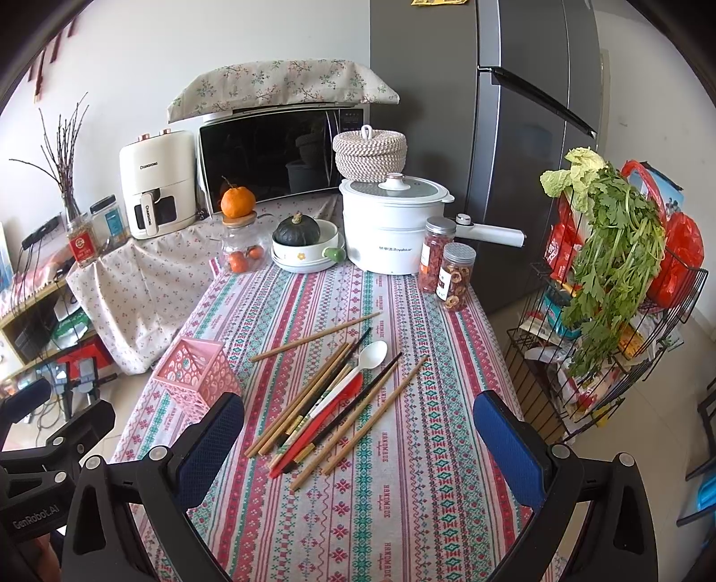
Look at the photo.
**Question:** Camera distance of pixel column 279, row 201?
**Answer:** Around 72.1 cm.

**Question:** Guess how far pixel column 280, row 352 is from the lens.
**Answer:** It's roughly 42.9 cm from the lens.

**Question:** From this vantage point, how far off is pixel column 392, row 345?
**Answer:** Close to 44.4 cm.

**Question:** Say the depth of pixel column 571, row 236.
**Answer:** I'd say 36.7 cm.

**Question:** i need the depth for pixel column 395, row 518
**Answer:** About 23.3 cm.

